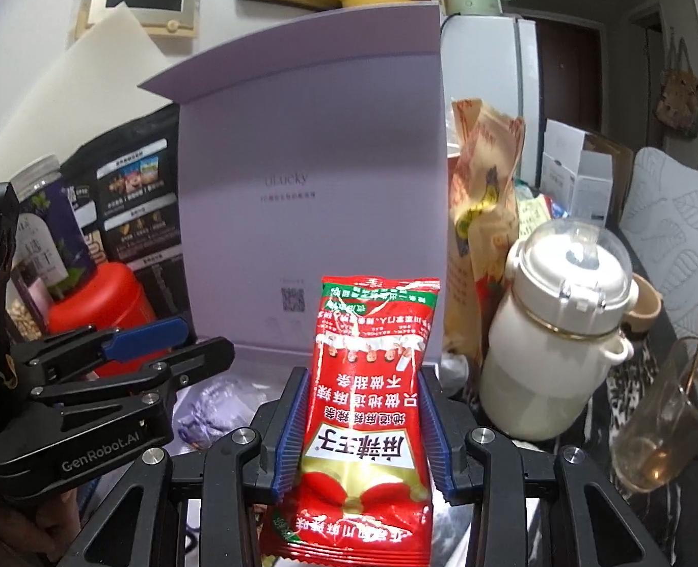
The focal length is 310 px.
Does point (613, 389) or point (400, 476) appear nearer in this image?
point (400, 476)

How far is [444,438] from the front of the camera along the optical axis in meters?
0.074

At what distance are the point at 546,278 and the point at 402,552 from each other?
15.0 cm

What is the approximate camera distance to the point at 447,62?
626 millimetres

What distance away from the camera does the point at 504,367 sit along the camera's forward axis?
0.184 meters

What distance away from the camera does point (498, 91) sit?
61.6 centimetres

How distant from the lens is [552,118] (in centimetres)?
256.9

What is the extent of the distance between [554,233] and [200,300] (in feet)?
0.931

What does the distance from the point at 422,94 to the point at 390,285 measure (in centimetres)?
13.3

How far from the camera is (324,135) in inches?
7.86

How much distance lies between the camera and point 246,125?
0.693 ft

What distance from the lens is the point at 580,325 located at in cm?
13.4

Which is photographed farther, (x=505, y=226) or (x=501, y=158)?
(x=505, y=226)

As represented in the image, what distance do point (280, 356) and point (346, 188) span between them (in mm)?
145

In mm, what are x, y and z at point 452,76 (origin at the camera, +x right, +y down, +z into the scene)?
(257, -532, 644)

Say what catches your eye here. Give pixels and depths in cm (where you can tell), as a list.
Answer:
- orange bag [482,210]: 17.6 cm
- red snack packet [370,403]: 10.9 cm
- white lidded pot [554,347]: 14.9 cm
- glass cup [676,408]

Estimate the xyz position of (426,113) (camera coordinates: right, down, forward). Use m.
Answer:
(0.049, -0.111, 0.179)

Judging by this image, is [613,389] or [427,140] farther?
[613,389]
